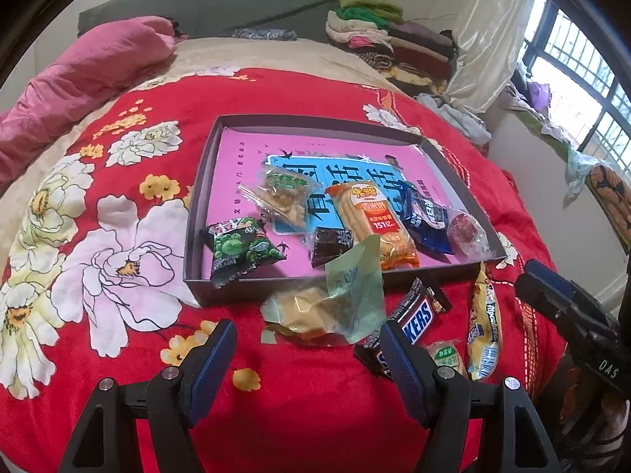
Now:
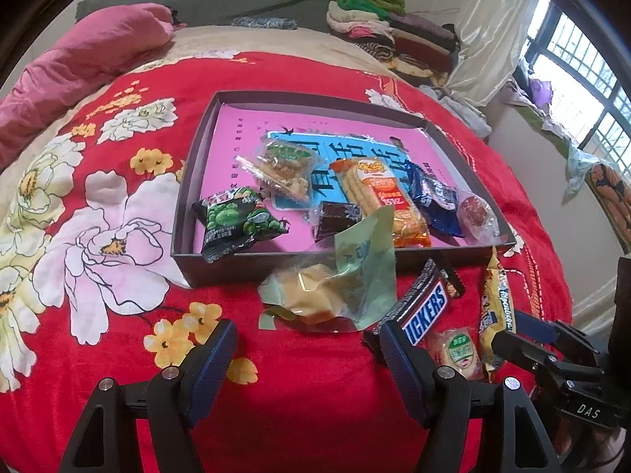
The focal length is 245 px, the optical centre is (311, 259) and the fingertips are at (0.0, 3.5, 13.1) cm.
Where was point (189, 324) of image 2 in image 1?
[201, 339]
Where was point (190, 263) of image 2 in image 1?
[200, 286]
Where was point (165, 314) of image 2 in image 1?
[179, 331]
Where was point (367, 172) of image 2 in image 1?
[360, 197]
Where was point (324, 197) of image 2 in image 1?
[320, 221]
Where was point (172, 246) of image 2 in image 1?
[184, 272]
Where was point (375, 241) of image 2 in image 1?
[363, 266]
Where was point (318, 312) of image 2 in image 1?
[312, 329]
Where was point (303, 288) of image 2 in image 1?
[299, 310]
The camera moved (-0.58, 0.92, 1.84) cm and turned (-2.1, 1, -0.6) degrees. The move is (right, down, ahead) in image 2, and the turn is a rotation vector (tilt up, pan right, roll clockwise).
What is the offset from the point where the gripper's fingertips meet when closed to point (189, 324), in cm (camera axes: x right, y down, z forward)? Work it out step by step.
Same point in image 1: (201, 339)
Lens distortion: too large to triangulate
Depth by eye: about 11.5 cm
Right of the camera: about -6.4 cm
Down from the camera: about 3.5 cm
From the fingertips = (right, down, depth) - fingertips = (-6.4, 3.5, 11.5) - (0.0, 3.5, 13.1) = (-6.4, 0.0, -1.6) cm
Would closing now pinch that exact spot? no
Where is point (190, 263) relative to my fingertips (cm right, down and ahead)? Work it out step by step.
Same point in image 1: (200, 286)
Lens distortion: too large to triangulate
Depth by eye: about 11.8 cm
Right of the camera: about -6.4 cm
Down from the camera: about 0.2 cm
From the fingertips = (right, down, depth) - fingertips = (-6.4, 0.2, 11.8) - (0.0, 3.5, 13.1) = (-6.4, -3.3, -1.3) cm
Would closing now pinch that exact spot? no
